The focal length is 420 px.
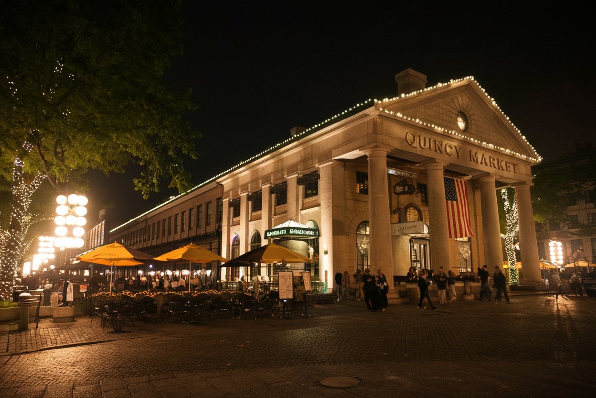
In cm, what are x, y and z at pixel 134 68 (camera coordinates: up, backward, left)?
(442, -1440, 554)

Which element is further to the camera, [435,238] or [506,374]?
[435,238]

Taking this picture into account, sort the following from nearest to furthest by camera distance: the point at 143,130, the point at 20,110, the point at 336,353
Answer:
the point at 336,353
the point at 20,110
the point at 143,130

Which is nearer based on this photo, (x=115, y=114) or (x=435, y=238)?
(x=115, y=114)

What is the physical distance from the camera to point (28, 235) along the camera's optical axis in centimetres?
3744

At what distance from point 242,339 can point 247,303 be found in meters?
4.90

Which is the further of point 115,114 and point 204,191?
point 204,191

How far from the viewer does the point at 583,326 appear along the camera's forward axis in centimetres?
1140

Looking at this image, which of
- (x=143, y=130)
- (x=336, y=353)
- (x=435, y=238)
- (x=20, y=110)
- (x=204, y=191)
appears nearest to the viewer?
(x=336, y=353)

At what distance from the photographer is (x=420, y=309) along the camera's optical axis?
17.4m

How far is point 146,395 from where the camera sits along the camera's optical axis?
5.68m

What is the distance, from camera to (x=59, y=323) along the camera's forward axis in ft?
46.0

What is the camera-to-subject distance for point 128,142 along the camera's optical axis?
15477mm

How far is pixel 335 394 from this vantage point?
215 inches

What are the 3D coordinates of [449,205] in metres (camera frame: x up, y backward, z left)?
(-0.38, -25.22, -9.00)

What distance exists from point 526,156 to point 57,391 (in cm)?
3318

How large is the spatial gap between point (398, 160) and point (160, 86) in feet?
55.2

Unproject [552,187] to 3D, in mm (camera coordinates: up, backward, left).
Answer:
(1176, -42562, -25558)

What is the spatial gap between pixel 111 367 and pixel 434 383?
5.40m

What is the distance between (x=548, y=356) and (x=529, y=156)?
92.4 ft

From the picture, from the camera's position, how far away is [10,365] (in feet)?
26.0

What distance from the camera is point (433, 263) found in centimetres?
2388

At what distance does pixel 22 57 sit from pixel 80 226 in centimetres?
515
